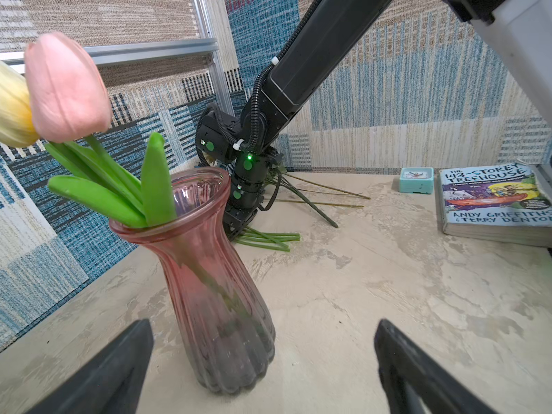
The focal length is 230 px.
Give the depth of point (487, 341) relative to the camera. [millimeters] about 265 millimeters
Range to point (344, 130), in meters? about 0.662 meters
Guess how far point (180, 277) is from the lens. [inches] about 7.4 inches
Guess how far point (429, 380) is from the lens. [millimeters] about 72 millimeters
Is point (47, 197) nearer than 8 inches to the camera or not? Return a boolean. false
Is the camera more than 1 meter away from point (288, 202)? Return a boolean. false
